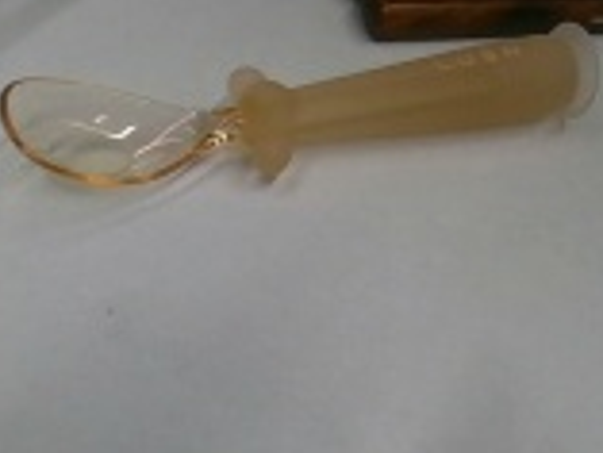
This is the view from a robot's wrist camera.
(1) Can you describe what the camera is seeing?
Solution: A spoon with a clear amber bowl and a matte tan handle lies across the upper part of a plain pale surface. Part of a dark brown object shows at the top right edge. The rest of the surface is mostly empty, and the picture is slightly blurry.
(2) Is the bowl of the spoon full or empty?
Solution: Empty
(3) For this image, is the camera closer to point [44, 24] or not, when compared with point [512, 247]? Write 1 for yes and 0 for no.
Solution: 0
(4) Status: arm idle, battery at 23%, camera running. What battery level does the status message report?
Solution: 23%
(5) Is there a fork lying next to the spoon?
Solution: No, there's no fork.
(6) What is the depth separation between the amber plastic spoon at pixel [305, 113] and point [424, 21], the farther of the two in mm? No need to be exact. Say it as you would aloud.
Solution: Thirty-six millimetres
